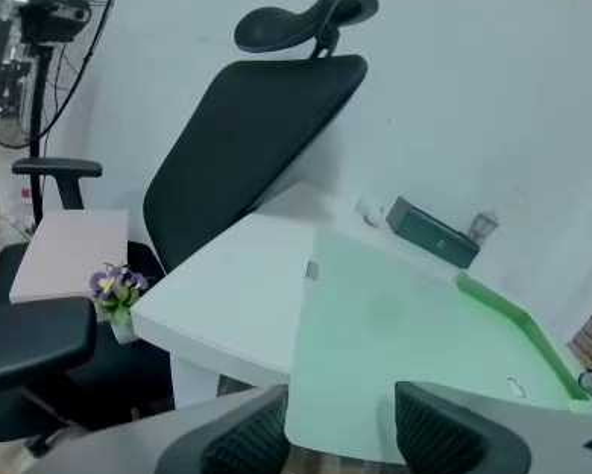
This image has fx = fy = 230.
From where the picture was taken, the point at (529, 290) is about 60.2cm away.
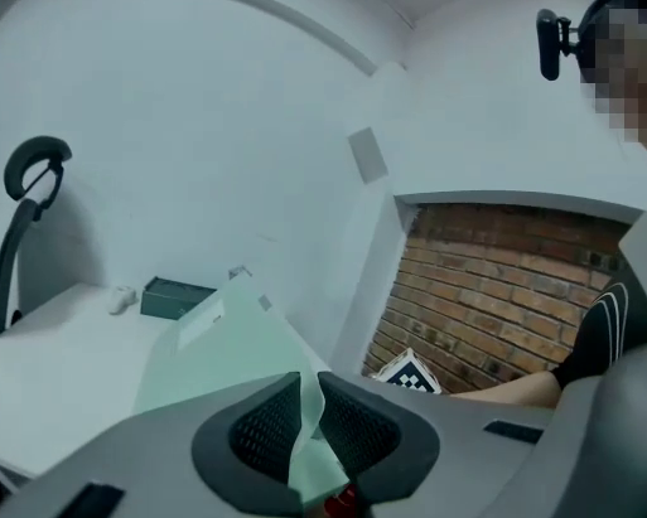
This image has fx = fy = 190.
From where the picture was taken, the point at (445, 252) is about 69.7cm away.
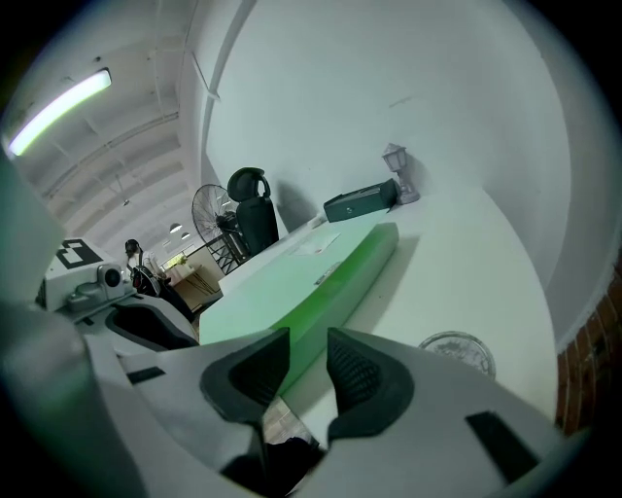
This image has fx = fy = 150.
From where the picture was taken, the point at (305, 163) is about 65.5cm away.
